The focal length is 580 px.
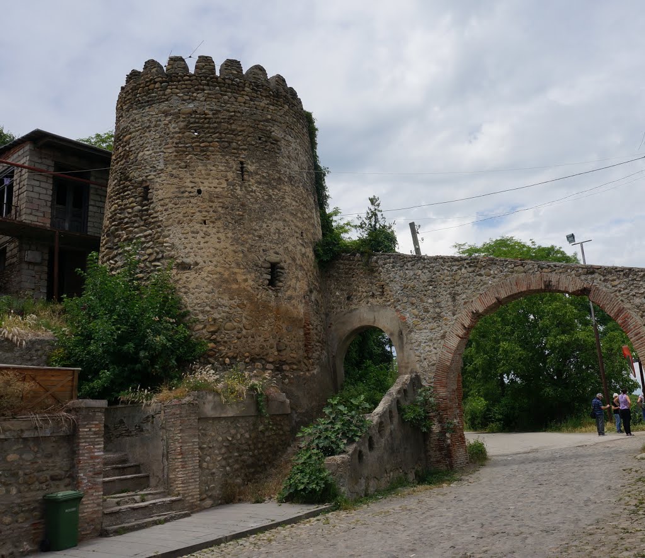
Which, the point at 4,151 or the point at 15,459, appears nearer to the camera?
the point at 15,459

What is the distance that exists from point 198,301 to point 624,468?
8.51 meters

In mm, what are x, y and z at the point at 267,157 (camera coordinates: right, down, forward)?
(-1275, -2804, 13453)

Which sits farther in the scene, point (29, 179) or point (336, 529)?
point (29, 179)

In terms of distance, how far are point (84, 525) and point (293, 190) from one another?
865 cm

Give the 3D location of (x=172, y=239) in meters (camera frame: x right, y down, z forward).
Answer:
(-3.18, -0.84, 12.36)

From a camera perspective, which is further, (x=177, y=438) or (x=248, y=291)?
(x=248, y=291)

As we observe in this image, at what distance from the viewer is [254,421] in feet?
35.4

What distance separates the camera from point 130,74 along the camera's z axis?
1386cm

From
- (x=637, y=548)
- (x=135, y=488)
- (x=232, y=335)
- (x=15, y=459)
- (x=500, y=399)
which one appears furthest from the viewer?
(x=500, y=399)

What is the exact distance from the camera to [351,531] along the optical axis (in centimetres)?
720

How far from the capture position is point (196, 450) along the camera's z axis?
9.36 meters

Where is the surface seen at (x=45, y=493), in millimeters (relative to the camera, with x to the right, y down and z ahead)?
(-3415, 2640, 7160)

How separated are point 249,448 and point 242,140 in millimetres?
6790

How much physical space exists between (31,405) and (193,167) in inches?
266

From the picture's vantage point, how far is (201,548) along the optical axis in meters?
6.77

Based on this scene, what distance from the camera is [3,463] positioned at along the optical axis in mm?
6871

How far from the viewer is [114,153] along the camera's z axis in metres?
13.9

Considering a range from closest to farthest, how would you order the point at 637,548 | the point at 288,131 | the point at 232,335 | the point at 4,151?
the point at 637,548 < the point at 232,335 < the point at 288,131 < the point at 4,151

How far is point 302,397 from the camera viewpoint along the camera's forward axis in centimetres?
1250

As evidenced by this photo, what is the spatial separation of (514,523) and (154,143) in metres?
10.5

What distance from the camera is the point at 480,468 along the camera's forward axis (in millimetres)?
12656

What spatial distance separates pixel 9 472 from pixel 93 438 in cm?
109
